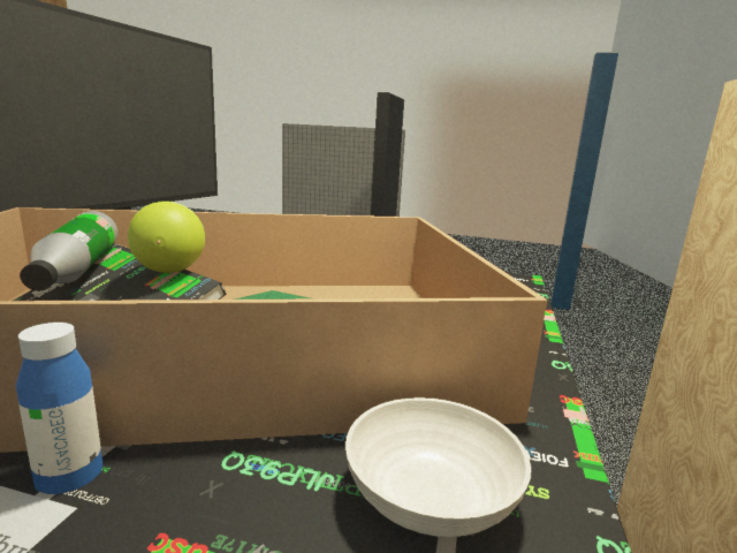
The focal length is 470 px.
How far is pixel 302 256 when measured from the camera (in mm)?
751

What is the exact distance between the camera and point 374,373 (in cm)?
38.8

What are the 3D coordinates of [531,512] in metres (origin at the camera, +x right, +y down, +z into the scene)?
(0.114, 0.164, 0.325)

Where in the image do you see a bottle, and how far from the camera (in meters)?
(69, 250), 0.514 meters

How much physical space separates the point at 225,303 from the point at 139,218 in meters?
0.232

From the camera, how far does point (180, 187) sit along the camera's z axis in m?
0.991

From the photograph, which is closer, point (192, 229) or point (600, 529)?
point (600, 529)

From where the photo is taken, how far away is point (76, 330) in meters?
0.337

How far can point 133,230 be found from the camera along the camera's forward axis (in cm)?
51.1

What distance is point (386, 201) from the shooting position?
194.5 cm

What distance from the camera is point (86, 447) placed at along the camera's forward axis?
1.061 feet

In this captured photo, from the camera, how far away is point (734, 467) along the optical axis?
1.977ft

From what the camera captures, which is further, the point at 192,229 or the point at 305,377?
the point at 192,229

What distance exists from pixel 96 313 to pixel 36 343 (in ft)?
0.157

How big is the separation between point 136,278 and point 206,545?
36.7 cm

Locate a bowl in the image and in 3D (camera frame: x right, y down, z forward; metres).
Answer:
[437,466], at (0.053, 0.146, 0.360)

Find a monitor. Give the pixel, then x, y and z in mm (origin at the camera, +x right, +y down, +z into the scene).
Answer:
(100,112), at (-463, -284, 804)

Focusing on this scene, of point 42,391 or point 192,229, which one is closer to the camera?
point 42,391

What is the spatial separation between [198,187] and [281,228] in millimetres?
410

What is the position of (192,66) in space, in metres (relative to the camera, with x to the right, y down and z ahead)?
(-0.366, -0.437, 0.969)
